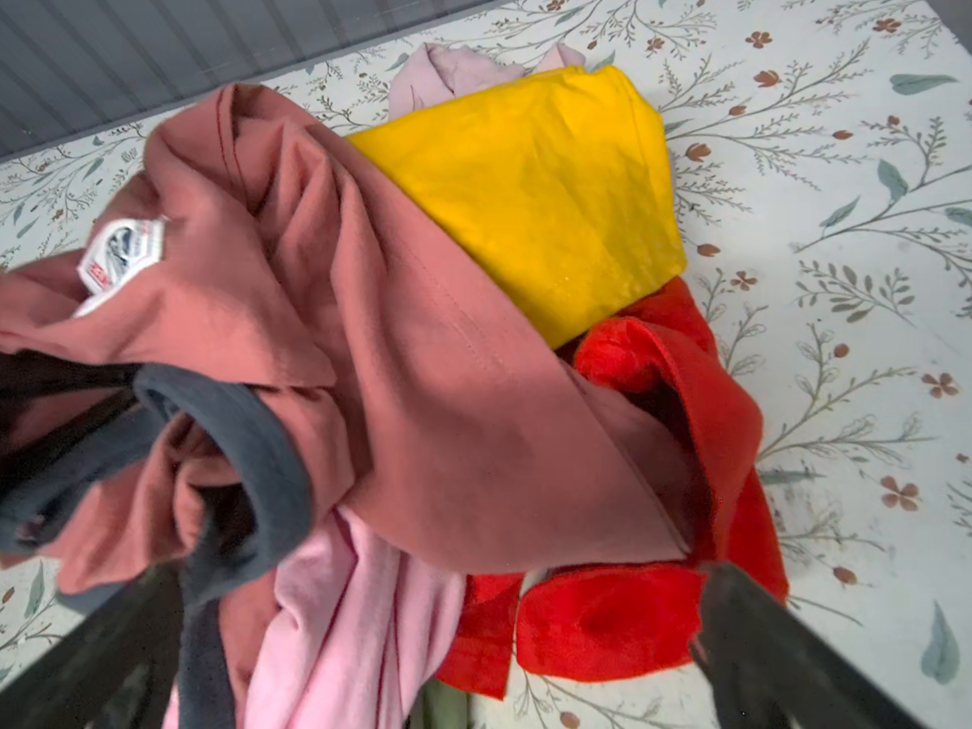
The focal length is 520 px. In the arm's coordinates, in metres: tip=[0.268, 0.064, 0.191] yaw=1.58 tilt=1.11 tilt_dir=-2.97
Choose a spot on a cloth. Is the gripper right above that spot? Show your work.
Cloth: pixel (602, 623)
Where the gripper would land: (553, 644)
Error right in the picture ~ 0.021 m
Error up in the picture ~ 0.007 m
Picture right, in the arm's axes = (cos(yaw), sin(yaw)) = (cos(1.58), sin(1.58)) = (-0.009, 1.000)
Picture up, in the arm's axes = (-sin(yaw), cos(yaw)) = (-1.000, -0.009)
Move = error right * picture right + error up * picture up = 0.021 * (-0.009, 1.000) + 0.007 * (-1.000, -0.009) = (-0.007, 0.021) m
Target = tip + move = (0.268, 0.064) + (-0.007, 0.021) = (0.261, 0.085) m
Length of the move = sqrt((-0.007)**2 + 0.021**2) = 0.022 m
Lined up (within 0.02 m)? 0.022 >= 0.02, so no
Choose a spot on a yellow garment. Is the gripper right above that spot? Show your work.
Yellow garment: pixel (534, 166)
Where the gripper would land: (553, 644)
Error right in the picture ~ 0.025 m (measured parallel to the ground, though from here the point appears left of the landing spot)
Error up in the picture ~ 0.161 m
Picture right, in the arm's axes = (cos(yaw), sin(yaw)) = (cos(1.58), sin(1.58)) = (-0.009, 1.000)
Picture up, in the arm's axes = (-sin(yaw), cos(yaw)) = (-1.000, -0.009)
Move = error right * picture right + error up * picture up = 0.025 * (-0.009, 1.000) + 0.161 * (-1.000, -0.009) = (-0.161, 0.024) m
Target = tip + move = (0.268, 0.064) + (-0.161, 0.024) = (0.107, 0.088) m
Length of the move = sqrt((-0.161)**2 + 0.024**2) = 0.163 m
Lined up (within 0.02 m)? 0.163 >= 0.02, so no
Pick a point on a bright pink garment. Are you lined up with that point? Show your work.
Bright pink garment: pixel (441, 73)
Where the gripper would land: (553, 644)
Error right in the picture ~ -0.045 m
Error up in the picture ~ 0.394 m
Picture right, in the arm's axes = (cos(yaw), sin(yaw)) = (cos(1.58), sin(1.58)) = (-0.009, 1.000)
Picture up, in the arm's axes = (-sin(yaw), cos(yaw)) = (-1.000, -0.009)
Move = error right * picture right + error up * picture up = -0.045 * (-0.009, 1.000) + 0.394 * (-1.000, -0.009) = (-0.394, -0.049) m
Target = tip + move = (0.268, 0.064) + (-0.394, -0.049) = (-0.126, 0.015) m
Length of the move = sqrt((-0.394)**2 + (-0.049)**2) = 0.397 m
Lined up (within 0.02 m)? 0.397 >= 0.02, so no
